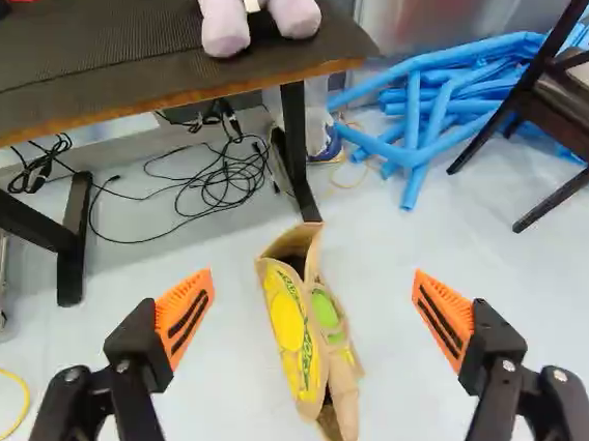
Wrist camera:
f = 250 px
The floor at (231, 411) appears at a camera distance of 71 cm.
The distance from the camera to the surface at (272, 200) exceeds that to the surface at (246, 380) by 31 cm.
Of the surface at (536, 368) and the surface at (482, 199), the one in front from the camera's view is the surface at (536, 368).
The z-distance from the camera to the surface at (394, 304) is 83 cm.
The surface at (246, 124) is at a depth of 122 cm.
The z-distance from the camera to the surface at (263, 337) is 80 cm.
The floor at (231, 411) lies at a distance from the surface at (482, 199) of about 122 cm.
